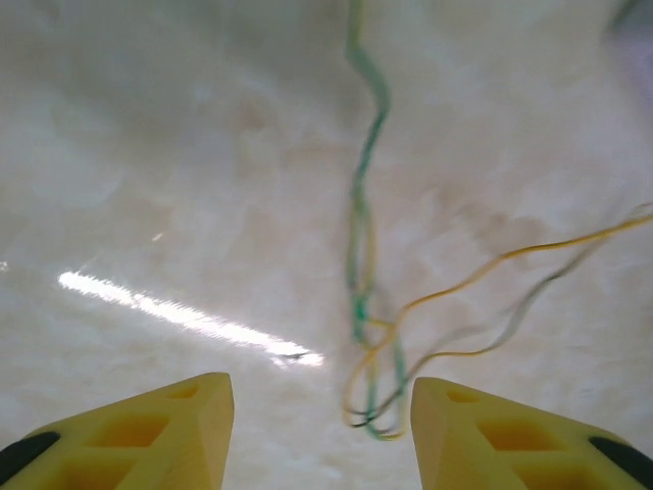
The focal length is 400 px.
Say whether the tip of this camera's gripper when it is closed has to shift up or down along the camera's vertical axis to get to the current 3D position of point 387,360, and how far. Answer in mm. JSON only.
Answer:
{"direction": "down", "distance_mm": 25}

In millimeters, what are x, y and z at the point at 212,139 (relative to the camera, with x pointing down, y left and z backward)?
(-40, 39, -146)

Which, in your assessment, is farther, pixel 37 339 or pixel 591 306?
pixel 591 306

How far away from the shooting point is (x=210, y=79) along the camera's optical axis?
139 mm

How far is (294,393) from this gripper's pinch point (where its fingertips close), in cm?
11.3

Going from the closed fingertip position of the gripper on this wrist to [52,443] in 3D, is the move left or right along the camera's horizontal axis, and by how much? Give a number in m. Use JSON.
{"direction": "left", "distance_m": 0.042}

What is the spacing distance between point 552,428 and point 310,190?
0.393 feet

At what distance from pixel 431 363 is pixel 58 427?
0.19 m

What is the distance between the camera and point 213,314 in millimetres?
171

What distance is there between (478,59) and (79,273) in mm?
180

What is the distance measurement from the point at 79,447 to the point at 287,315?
124 mm

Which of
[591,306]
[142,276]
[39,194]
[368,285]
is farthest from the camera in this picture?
[591,306]

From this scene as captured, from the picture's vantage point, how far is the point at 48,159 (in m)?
0.13

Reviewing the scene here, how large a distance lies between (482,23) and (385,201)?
0.268 feet

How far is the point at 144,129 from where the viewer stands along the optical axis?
0.452ft

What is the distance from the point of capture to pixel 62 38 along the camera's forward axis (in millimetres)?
122

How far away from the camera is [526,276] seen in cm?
22.2

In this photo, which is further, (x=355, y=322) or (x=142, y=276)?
(x=355, y=322)

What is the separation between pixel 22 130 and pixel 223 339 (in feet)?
0.35

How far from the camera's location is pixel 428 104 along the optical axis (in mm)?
168

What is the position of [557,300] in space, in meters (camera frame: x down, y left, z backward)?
(0.031, -0.142, -0.238)

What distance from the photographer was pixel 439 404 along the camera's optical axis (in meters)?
0.08

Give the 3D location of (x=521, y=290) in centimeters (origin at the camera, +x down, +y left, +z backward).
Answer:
(2.4, -11.4, -22.5)

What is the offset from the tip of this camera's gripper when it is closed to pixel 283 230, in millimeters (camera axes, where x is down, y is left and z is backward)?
(-42, 16, -73)

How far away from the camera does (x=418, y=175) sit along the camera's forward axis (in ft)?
0.58

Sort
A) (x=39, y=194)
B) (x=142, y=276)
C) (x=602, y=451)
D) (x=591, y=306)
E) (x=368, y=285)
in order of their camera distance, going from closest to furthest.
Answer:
(x=602, y=451) → (x=39, y=194) → (x=142, y=276) → (x=368, y=285) → (x=591, y=306)

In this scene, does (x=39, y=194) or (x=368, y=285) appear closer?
(x=39, y=194)
